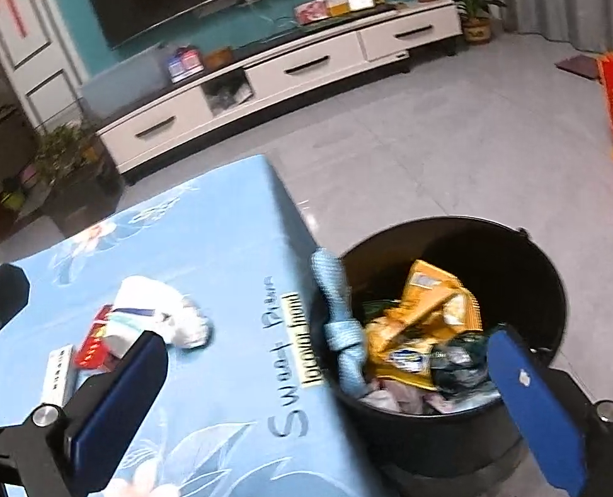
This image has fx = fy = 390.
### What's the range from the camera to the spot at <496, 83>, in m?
1.5 meters

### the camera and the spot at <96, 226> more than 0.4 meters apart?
yes

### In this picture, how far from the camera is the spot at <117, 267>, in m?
0.5 meters

